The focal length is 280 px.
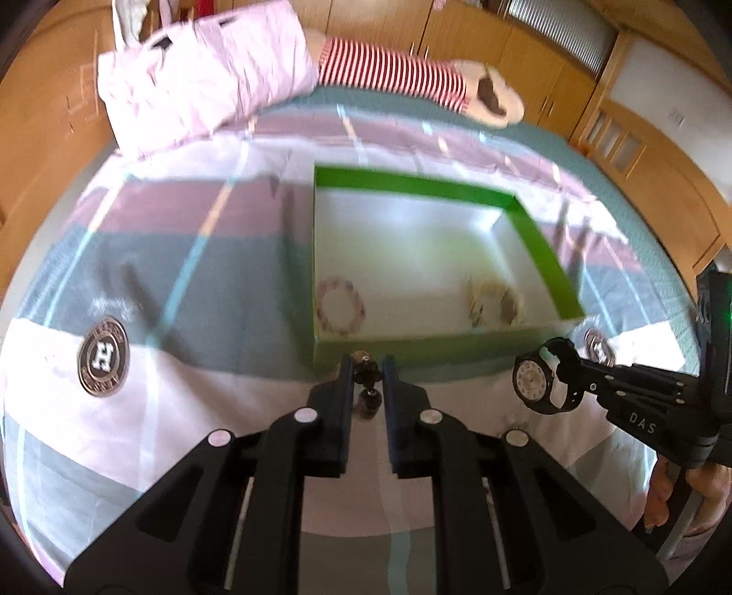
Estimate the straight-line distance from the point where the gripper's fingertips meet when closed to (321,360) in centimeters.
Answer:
8.1

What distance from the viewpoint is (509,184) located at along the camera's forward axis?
524 mm

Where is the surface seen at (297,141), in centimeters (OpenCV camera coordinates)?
(-12.4, -26.9, 44.7)

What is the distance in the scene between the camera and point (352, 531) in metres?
0.156

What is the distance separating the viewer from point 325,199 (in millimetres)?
321

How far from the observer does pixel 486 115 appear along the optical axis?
762mm

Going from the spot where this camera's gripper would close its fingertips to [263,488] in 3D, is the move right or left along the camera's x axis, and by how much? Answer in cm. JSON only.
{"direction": "left", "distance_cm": 2.3}

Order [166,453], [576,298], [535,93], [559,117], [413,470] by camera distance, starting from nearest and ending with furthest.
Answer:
[413,470] → [166,453] → [576,298] → [535,93] → [559,117]

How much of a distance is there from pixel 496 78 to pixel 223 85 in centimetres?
93.7

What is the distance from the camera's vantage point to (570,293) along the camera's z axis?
25.6cm

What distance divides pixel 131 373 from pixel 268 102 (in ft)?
1.940

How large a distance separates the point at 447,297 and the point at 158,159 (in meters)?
0.525

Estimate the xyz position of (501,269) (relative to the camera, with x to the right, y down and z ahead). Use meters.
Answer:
(0.183, -0.029, 0.349)

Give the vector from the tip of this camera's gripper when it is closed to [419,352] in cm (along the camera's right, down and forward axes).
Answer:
(4.1, 1.3, 8.1)

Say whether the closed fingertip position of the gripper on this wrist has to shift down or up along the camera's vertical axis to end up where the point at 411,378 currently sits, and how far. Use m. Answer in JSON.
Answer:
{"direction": "down", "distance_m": 0.044}

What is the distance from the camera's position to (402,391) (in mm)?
93

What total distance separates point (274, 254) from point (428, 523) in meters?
0.300

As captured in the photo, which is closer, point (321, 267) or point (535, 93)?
point (321, 267)

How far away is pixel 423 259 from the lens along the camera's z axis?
0.330 m

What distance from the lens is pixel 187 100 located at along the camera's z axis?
35.8cm

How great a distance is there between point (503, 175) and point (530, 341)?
1.476 feet

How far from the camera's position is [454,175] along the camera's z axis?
1.582 feet

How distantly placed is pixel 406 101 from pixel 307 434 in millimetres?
944

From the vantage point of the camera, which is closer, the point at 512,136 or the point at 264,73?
the point at 264,73

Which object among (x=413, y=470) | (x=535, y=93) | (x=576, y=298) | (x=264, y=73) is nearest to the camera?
(x=413, y=470)

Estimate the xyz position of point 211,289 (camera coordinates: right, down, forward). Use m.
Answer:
(-0.156, -0.001, 0.253)
